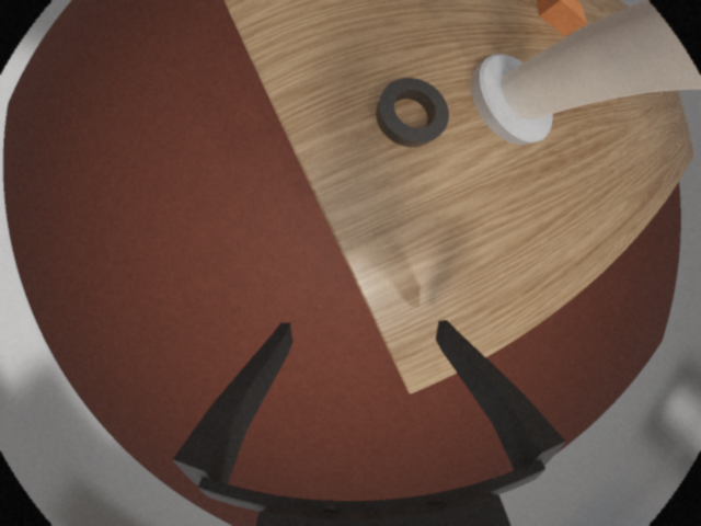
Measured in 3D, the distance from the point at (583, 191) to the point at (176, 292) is 159.0 centimetres.
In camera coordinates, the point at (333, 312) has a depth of 119.8 centimetres.
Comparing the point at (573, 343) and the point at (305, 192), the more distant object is the point at (573, 343).
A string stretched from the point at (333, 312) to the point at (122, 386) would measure 216.4 centimetres.
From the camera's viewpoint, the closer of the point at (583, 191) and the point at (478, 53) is the point at (478, 53).
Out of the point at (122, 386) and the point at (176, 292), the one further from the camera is the point at (122, 386).
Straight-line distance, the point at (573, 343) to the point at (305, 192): 229.5 centimetres.
